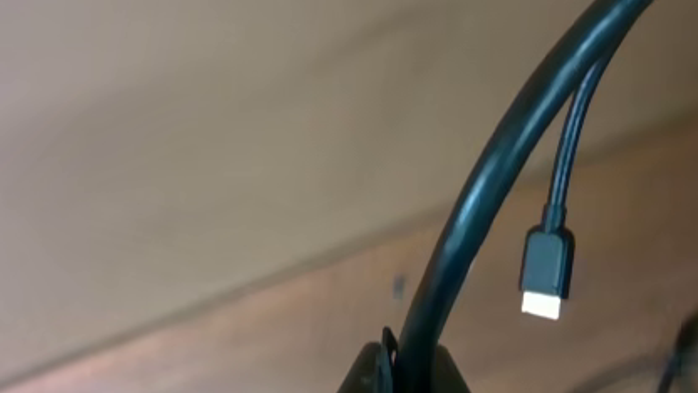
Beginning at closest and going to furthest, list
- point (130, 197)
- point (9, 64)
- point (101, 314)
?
point (9, 64), point (130, 197), point (101, 314)

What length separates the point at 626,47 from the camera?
34.6cm

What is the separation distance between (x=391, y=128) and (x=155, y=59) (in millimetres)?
150

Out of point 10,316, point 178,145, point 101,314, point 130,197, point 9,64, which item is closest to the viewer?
point 9,64

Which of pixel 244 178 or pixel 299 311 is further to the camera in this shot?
pixel 299 311

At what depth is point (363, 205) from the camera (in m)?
0.42

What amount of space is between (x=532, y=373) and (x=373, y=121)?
20.8cm

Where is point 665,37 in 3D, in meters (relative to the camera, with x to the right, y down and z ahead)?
(0.217, -0.109, 0.346)

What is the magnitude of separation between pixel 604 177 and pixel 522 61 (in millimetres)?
156

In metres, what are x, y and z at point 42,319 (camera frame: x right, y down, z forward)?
(-0.227, 0.092, 0.437)

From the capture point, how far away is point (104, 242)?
0.38 metres

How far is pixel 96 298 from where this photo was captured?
0.43 meters

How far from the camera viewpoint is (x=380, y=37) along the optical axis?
294 millimetres

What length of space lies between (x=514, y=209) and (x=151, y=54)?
0.30 meters

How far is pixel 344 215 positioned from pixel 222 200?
97 millimetres

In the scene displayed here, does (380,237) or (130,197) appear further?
(380,237)

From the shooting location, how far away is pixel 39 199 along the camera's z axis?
0.33 metres

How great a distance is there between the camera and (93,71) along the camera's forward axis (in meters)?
0.27

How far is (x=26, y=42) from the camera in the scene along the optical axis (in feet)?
0.82

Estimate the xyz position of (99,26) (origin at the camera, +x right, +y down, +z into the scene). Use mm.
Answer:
(-110, -77, 252)

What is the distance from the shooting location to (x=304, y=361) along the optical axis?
43.0cm

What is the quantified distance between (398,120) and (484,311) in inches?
6.42

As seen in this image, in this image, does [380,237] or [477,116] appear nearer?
[477,116]
